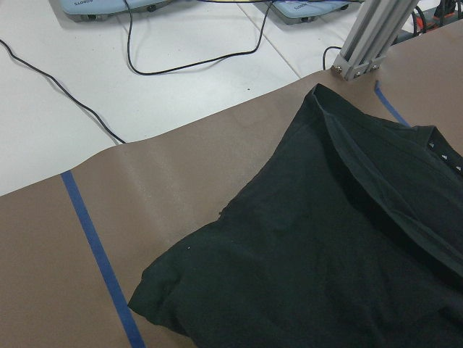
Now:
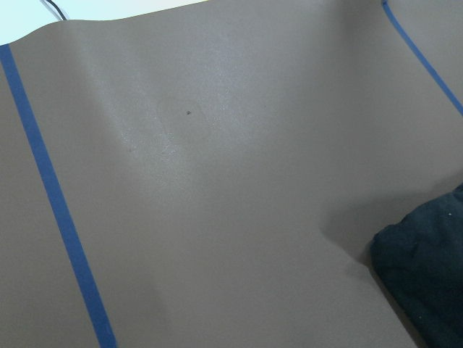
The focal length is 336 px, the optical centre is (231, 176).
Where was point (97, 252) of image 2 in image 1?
out of view
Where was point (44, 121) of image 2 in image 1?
[104, 234]
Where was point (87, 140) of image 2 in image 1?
[139, 247]
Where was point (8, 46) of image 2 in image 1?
[70, 171]
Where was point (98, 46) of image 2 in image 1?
[140, 162]
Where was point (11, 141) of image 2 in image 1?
[79, 254]
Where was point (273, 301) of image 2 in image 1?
out of view
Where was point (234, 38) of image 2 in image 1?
[250, 140]
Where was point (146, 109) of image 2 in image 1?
[184, 213]
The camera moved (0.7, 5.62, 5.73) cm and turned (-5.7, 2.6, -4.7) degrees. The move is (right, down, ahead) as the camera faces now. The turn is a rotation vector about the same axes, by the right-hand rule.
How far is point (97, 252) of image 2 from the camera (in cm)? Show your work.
In image 1: out of view, so can't triangulate
Depth ≈ 23.7 cm
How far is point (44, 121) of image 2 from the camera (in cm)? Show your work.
In image 1: (104, 234)
Lens distortion: small
With the camera's turn undone = (104, 234) rotated by (5.7, -2.6, 4.7) degrees = (85, 190)
Shift in y = 190 − 121 = 69 px
Pixels from centre = 190 − 176 = 14 px
Depth = (focal length × move down − pixels from centre × move ahead) ÷ shift = (336 × 5.62 − 14 × 5.73) ÷ 69 = (1888.32 − 80.22) ÷ 69 = 1808.1 ÷ 69 = 26.2 cm
